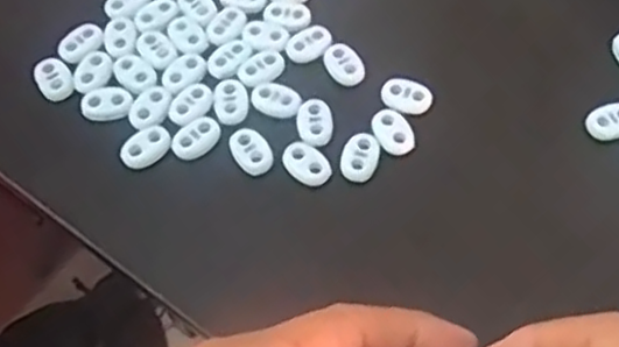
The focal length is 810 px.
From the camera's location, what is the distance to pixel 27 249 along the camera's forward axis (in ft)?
3.47

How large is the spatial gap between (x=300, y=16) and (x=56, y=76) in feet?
0.38

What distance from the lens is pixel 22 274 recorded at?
1.07 metres

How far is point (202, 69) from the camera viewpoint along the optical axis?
0.37 metres

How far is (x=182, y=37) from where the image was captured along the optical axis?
1.239 feet

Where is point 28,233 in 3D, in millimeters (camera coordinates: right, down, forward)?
(-359, 76, 1051)

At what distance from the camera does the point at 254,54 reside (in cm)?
37.3

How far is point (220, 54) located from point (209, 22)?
0.79 inches

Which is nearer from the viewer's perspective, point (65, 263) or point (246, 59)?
point (246, 59)

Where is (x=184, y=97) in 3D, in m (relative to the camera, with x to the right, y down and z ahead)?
(-0.055, -0.034, 0.362)

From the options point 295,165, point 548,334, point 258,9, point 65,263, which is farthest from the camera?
point 65,263

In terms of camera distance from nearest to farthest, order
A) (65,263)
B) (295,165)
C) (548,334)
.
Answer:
(548,334)
(295,165)
(65,263)

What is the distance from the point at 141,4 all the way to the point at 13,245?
743 mm

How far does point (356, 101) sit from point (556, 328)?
155mm

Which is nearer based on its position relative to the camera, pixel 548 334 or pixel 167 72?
pixel 548 334

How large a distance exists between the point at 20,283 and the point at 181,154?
804mm

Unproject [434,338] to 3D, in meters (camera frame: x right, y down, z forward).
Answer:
(0.039, 0.052, 0.258)

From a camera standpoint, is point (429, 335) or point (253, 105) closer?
point (429, 335)

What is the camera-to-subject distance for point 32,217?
104.3 cm

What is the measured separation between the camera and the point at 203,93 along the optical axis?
14.30 inches

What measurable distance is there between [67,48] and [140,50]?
0.111 ft

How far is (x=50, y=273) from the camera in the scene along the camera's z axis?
109.1 cm

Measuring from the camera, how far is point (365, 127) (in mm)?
353
